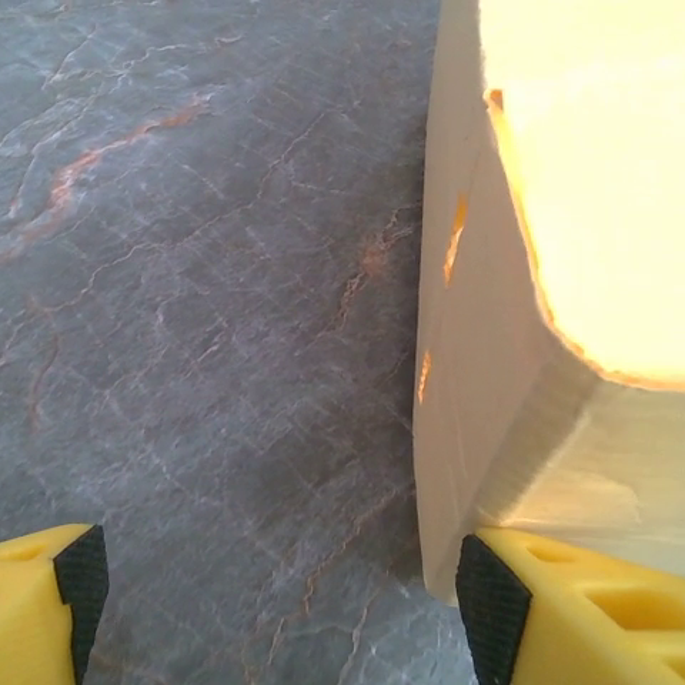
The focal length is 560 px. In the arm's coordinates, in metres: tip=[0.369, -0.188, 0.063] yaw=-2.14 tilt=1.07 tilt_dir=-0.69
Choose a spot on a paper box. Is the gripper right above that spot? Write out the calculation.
Paper box: pixel (600, 216)
Spot straight below the gripper: (241, 606)
Gap right in the picture ≈ 0.026 m
Gap up in the picture ≈ 0.026 m
Picture right, in the arm's axes = (cos(yaw), sin(yaw)) = (cos(-2.14), sin(-2.14)) = (-0.539, -0.842)
Picture up, in the arm's axes = (-sin(yaw), cos(yaw)) = (0.842, -0.539)
Move = gap right × picture right + gap up × picture up = 0.026 × (-0.539, -0.842) + 0.026 × (0.842, -0.539) = (0.008, -0.036) m
Goal = tip + move = (0.369, -0.188) + (0.008, -0.036) = (0.377, -0.224) m
Length of the move = √(0.008² + (-0.036)²) = 0.037 m
Lined up (within 0.02 m)? 0.037 ≥ 0.02, so no
